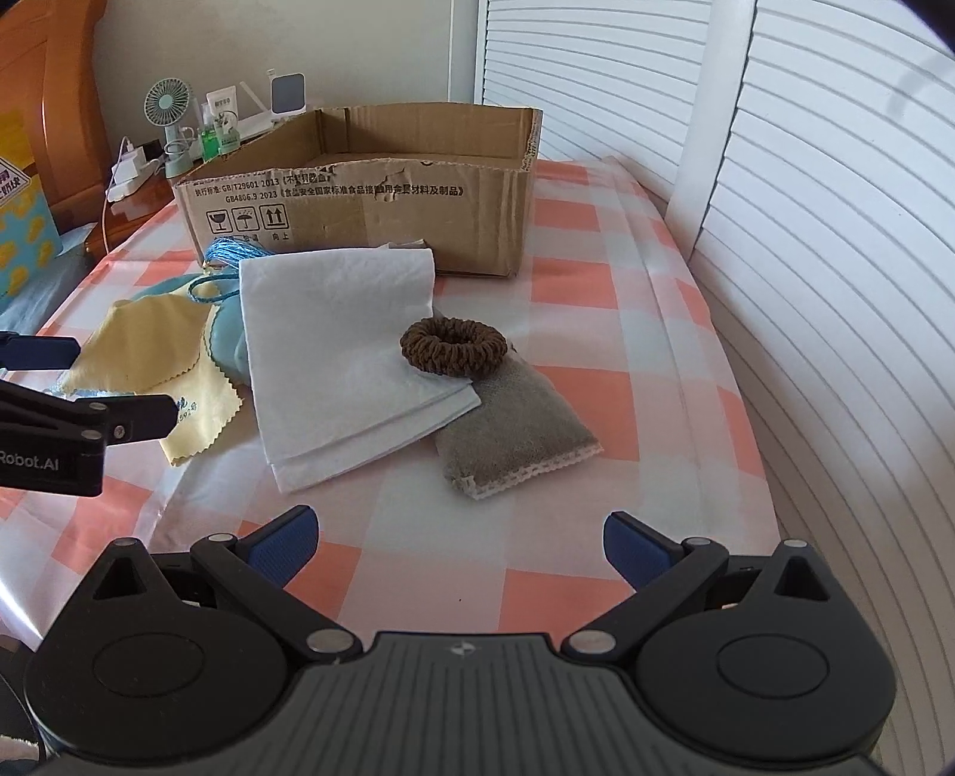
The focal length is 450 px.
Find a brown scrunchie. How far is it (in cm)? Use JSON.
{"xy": [454, 347], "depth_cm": 18.9}
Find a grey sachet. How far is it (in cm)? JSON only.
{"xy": [514, 436], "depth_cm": 18.2}
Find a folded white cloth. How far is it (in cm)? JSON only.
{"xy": [341, 359], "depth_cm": 20.4}
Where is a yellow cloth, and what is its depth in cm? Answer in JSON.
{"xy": [156, 353], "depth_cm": 20.4}
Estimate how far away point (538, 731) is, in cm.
4.3
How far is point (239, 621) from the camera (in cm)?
6.1
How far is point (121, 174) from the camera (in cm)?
57.4
